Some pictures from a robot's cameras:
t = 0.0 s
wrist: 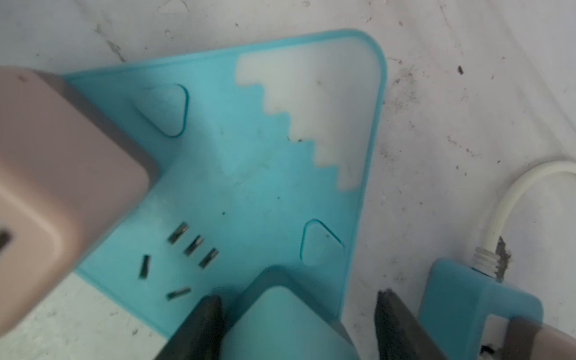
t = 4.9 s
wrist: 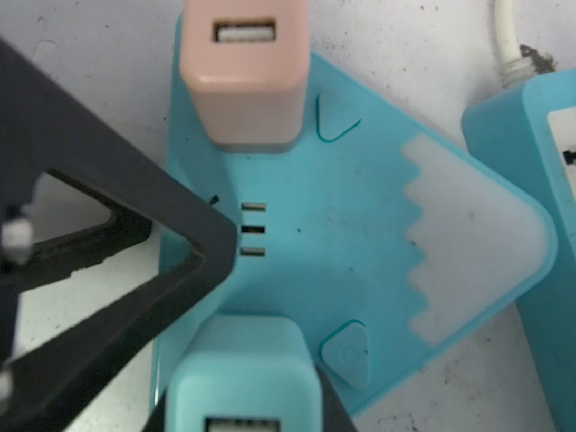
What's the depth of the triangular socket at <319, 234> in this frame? Around 10.8 centimeters.
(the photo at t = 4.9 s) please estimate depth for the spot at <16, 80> About 4.0 centimeters from the camera.
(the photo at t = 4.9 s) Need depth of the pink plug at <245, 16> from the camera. About 6.6 centimeters.
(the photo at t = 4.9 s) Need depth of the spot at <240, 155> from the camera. Close to 10.6 centimeters.
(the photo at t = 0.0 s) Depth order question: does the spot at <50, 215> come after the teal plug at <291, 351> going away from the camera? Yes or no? no
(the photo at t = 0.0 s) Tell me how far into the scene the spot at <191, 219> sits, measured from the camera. The depth is 9.7 centimeters.
